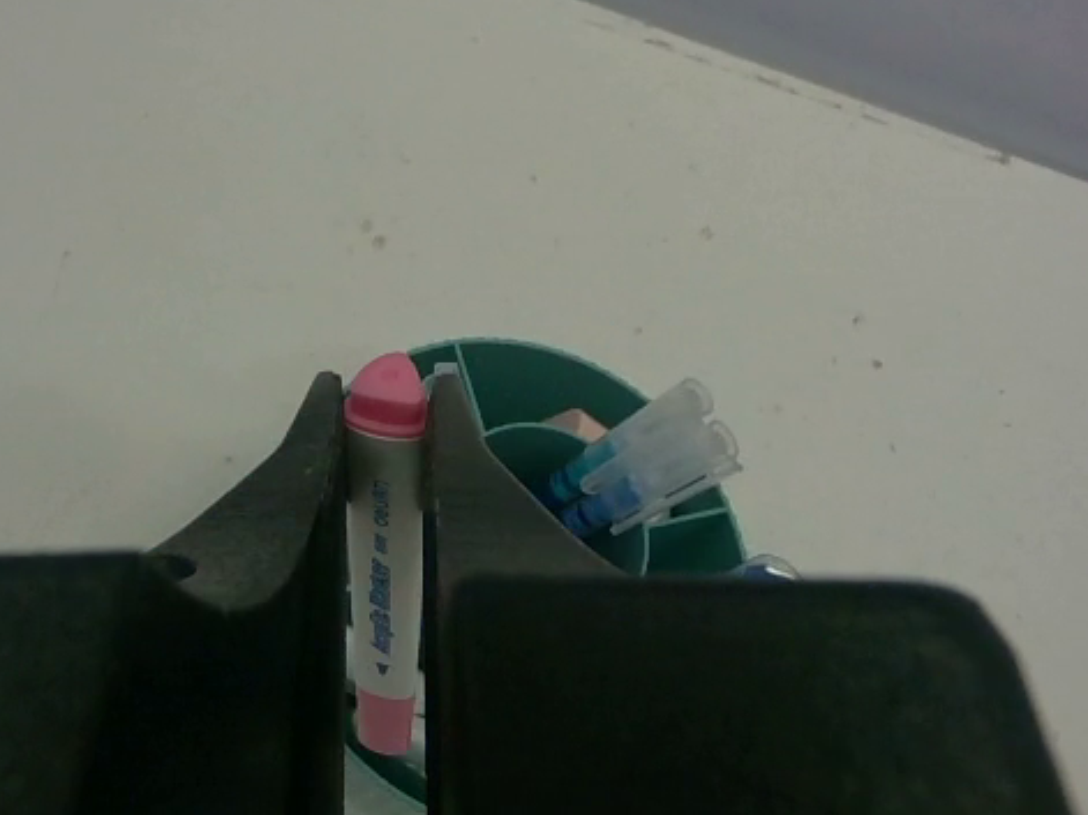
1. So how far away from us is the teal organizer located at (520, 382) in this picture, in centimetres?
31.5 cm
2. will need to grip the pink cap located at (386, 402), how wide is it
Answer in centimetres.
1.1 cm
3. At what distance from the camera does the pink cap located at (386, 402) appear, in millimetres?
132 mm
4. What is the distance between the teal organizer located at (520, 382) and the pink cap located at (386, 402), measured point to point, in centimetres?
18.7 cm
